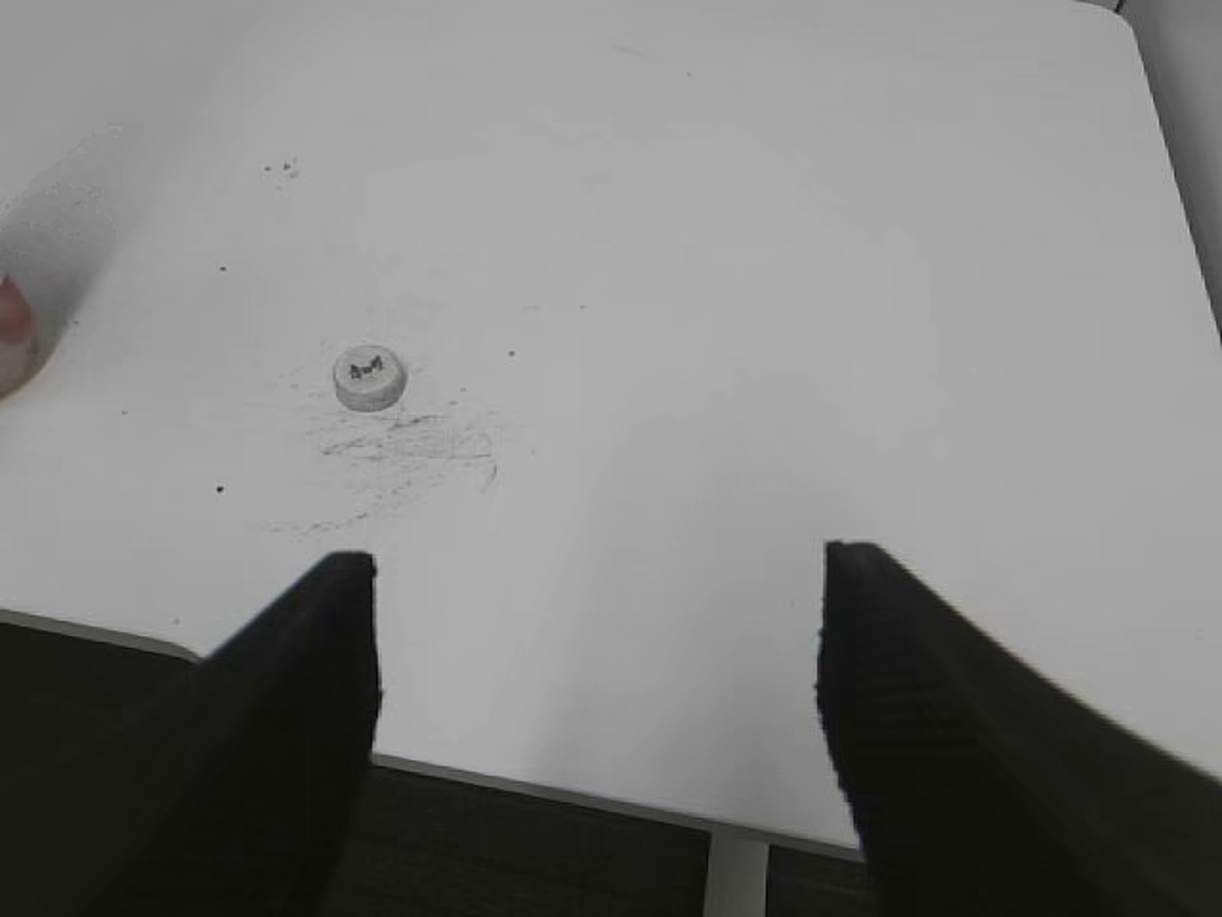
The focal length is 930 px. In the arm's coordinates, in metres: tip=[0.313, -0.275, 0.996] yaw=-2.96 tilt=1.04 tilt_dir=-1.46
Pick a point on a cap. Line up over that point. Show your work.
Cap: pixel (369, 375)
Going straight down, the gripper lands at: (514, 903)
Gap right in the picture ~ -0.073 m
Gap up in the picture ~ 0.210 m
Picture right, in the arm's axes = (cos(yaw), sin(yaw)) = (cos(-2.96), sin(-2.96)) = (-0.984, -0.181)
Picture up, in the arm's axes = (-sin(yaw), cos(yaw)) = (0.181, -0.984)
Move = gap right * picture right + gap up * picture up = -0.073 * (-0.984, -0.181) + 0.210 * (0.181, -0.984) = (0.110, -0.193) m
Target = tip + move = (0.313, -0.275) + (0.110, -0.193) = (0.423, -0.468) m
Distance to move = sqrt(0.110**2 + (-0.193)**2) = 0.222 m
Lined up before the move (within 0.02 m)? 0.222 >= 0.02, so no
